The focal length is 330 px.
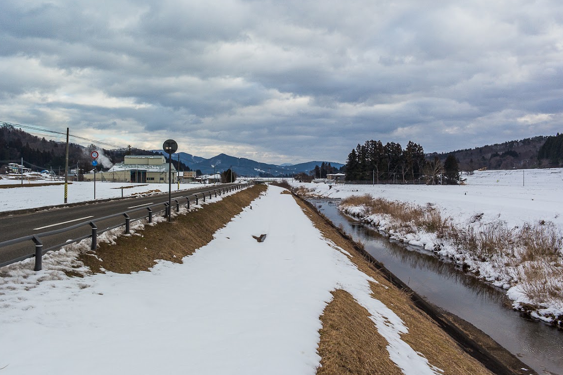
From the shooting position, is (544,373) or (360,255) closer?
(544,373)

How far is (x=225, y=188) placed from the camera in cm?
3648

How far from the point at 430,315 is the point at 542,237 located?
33.9 feet

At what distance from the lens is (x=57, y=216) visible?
15.3m

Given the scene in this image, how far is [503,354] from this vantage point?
10.1 metres

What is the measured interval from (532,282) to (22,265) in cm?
1750

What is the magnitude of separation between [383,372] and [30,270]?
6775 mm

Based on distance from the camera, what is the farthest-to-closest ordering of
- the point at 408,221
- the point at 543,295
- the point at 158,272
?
the point at 408,221
the point at 543,295
the point at 158,272

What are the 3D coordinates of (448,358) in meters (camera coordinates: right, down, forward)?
(3.84, 3.95, 8.03)

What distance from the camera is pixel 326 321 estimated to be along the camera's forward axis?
23.5 feet

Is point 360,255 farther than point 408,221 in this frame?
No

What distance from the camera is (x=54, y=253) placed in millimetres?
7311

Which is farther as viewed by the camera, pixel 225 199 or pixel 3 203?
pixel 225 199

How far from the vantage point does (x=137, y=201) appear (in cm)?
2444

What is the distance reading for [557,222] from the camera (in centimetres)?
1941

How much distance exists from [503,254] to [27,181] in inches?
2647

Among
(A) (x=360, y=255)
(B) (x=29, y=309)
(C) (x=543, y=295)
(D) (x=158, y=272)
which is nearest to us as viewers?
(B) (x=29, y=309)

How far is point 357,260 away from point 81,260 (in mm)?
12990

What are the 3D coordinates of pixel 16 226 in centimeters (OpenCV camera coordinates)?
(-990, 143, 1222)

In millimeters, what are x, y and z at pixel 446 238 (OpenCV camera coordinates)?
(11121, 3455, 23213)

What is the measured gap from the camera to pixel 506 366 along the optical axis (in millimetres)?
9271

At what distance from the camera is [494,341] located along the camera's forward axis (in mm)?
10910

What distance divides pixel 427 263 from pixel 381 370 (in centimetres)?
1594
